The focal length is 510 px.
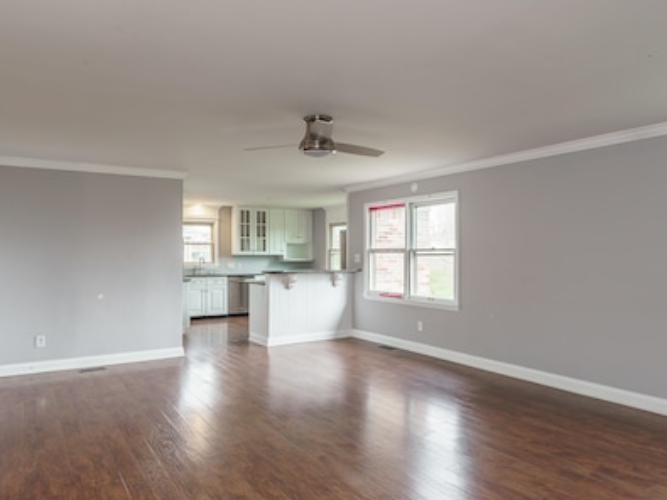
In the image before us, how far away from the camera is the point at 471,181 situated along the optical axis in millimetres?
6062

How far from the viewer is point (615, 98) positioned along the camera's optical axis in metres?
3.48

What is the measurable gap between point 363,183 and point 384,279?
1.48 meters

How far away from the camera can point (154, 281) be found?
6507 mm

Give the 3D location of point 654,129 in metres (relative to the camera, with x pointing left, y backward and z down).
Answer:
(-2.69, -4.18, -1.01)

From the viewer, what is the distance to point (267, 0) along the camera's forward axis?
7.13 ft

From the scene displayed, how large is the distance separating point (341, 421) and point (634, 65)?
126 inches

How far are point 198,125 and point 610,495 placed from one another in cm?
385

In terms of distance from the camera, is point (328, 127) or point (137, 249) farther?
point (137, 249)

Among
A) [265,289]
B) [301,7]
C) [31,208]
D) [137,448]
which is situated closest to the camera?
[301,7]

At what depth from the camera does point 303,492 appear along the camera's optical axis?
2950 mm

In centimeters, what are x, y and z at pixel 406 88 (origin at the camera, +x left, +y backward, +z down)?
(-48, -331, -105)

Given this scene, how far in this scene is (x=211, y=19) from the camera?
7.70 feet

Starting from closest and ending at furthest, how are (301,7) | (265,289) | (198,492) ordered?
(301,7), (198,492), (265,289)

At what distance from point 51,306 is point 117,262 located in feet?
2.76

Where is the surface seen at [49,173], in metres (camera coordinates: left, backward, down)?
(3.21, -5.93, -0.88)

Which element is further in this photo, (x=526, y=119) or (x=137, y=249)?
(x=137, y=249)

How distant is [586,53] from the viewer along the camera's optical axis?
8.83 feet

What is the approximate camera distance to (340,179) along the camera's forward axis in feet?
24.1

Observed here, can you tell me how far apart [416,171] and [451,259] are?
123 centimetres

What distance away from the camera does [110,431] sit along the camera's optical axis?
3.98 metres

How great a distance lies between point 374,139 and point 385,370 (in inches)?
104

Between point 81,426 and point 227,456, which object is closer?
point 227,456
